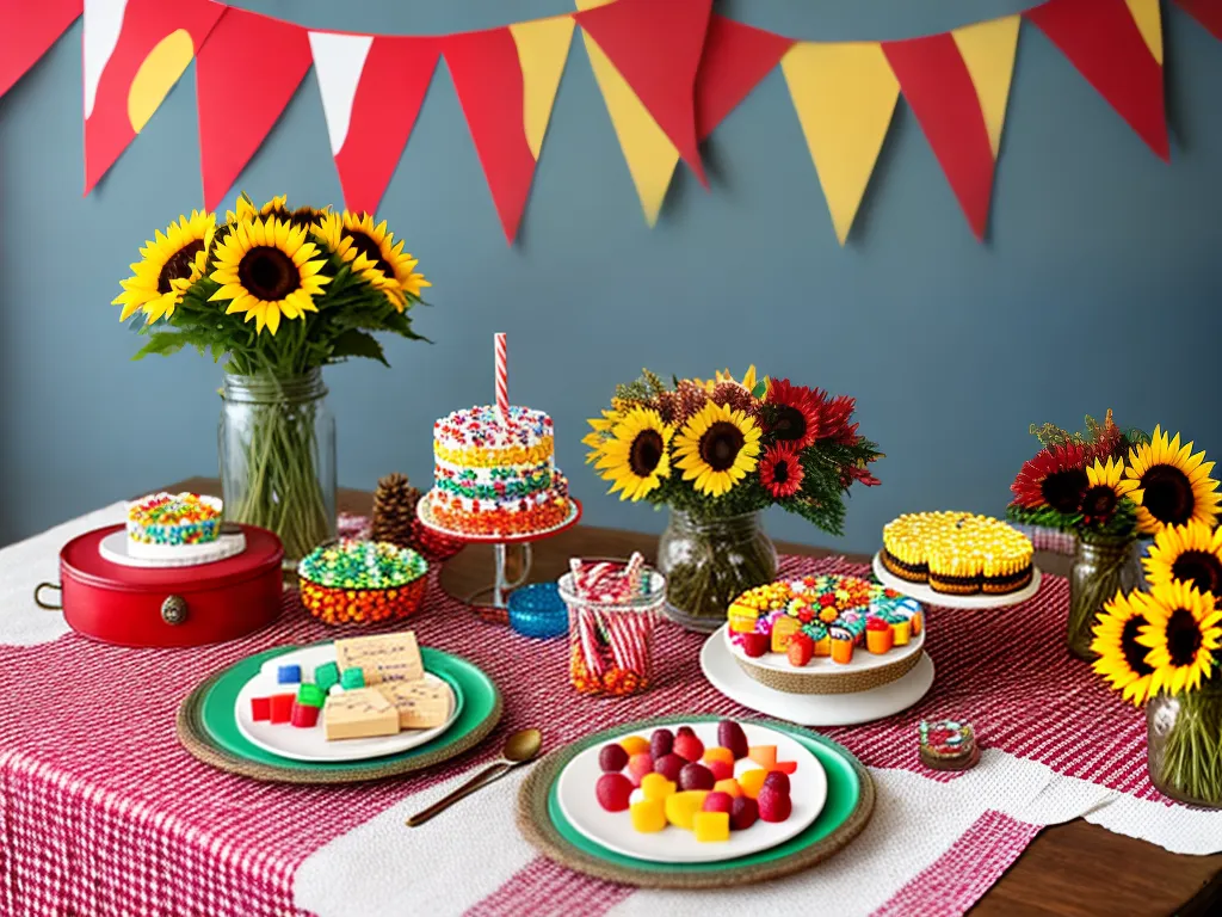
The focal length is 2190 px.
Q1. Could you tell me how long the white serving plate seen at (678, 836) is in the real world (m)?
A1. Around 0.22 m.

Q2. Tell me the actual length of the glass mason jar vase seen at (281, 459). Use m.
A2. Around 0.22 m.

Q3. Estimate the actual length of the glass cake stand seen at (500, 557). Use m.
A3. Around 0.17 m.

